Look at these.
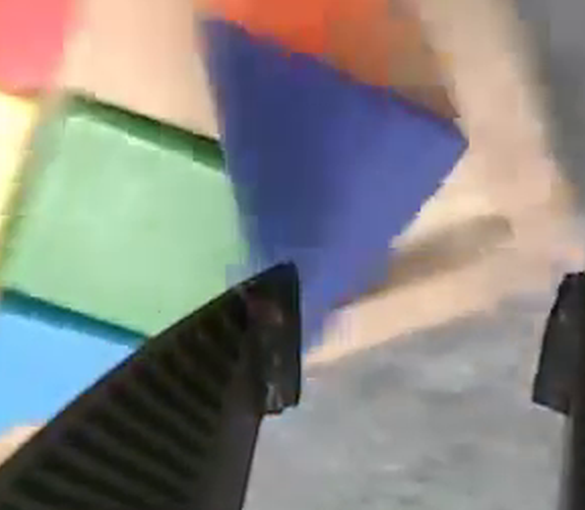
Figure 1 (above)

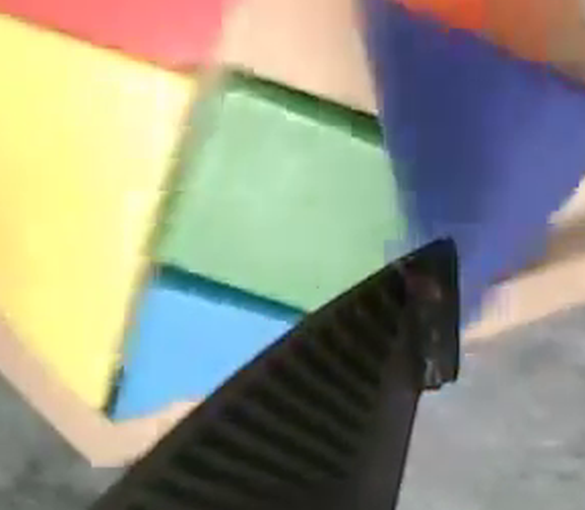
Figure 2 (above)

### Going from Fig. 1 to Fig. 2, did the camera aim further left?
yes

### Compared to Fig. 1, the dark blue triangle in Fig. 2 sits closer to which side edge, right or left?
right

